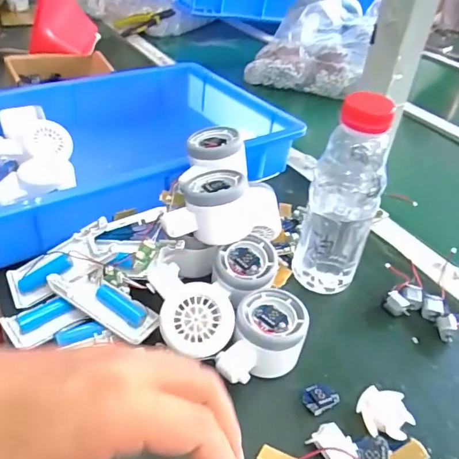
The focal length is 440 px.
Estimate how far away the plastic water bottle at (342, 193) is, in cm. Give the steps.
Endpoints: (378, 93), (312, 291)
True size ~ 19.7 cm
Apparent size = sqrt((378 - 312)**2 + (291 - 93)**2) = 209 px
Depth = focal length * true size / apparent size = 440 * 19.7 / 209 = 41.5 cm
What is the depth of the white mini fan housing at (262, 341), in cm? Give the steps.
Endpoints: (265, 288), (265, 379)
True size ~ 7.5 cm
Apparent size = 379 - 288 = 91 px
Depth = focal length * true size / apparent size = 440 * 7.5 / 91 = 36.3 cm
